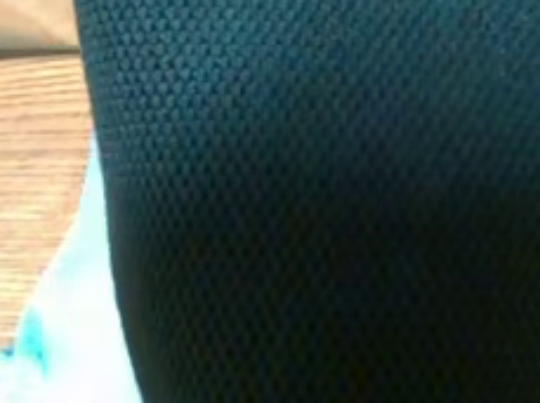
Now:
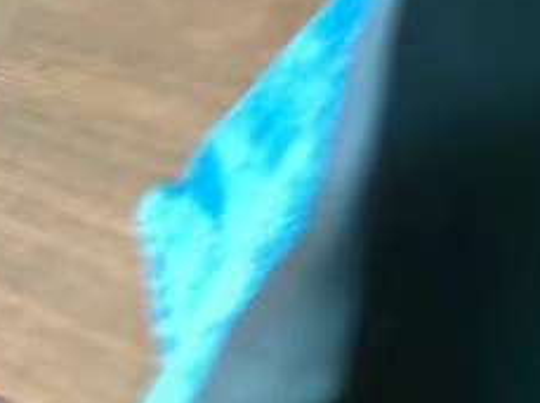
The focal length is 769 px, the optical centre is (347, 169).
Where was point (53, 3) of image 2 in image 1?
out of view
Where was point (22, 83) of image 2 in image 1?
out of view
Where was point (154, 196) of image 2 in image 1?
out of view
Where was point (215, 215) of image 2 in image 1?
[42, 364]
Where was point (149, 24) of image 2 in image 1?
out of view
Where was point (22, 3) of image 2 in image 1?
out of view
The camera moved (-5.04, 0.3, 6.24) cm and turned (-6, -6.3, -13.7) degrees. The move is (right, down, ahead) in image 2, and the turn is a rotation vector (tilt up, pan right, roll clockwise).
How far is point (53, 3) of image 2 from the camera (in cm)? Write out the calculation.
Same point in image 1: out of view, so can't triangulate
Depth by eye ≈ 32.6 cm
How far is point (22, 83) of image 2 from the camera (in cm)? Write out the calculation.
Same point in image 1: out of view, so can't triangulate
Depth by eye ≈ 31.6 cm
